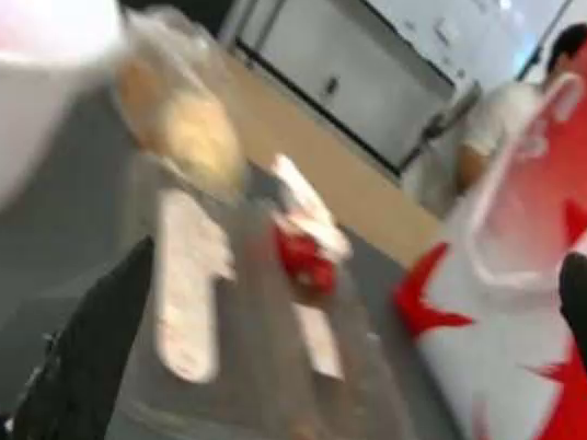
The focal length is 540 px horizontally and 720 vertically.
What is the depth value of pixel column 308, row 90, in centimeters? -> 336.2 centimeters.
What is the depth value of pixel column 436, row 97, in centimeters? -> 359.2 centimeters.
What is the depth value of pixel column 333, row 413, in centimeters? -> 38.1 centimeters.
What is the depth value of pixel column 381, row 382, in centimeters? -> 44.6 centimeters.
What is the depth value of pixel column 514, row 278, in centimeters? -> 40.3 centimeters.
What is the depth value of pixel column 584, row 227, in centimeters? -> 38.2 centimeters.
